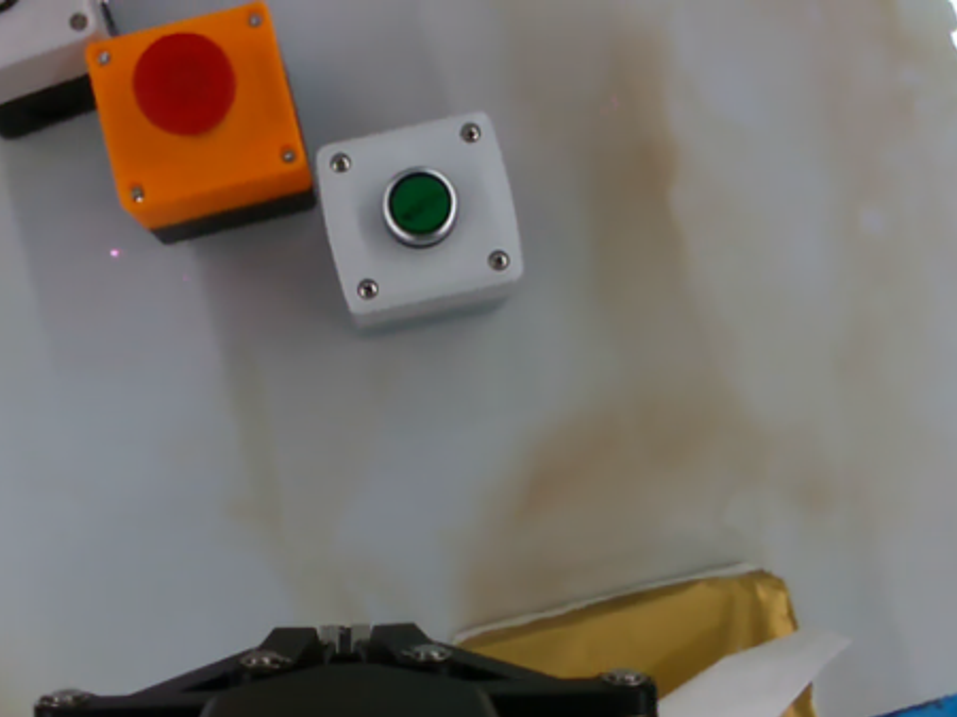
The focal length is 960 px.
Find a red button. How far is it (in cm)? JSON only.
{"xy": [186, 75], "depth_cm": 37.6}
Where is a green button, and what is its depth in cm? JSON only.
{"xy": [417, 201], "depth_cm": 37.0}
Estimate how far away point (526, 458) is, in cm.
44.4
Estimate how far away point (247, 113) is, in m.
0.394
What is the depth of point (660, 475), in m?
0.441
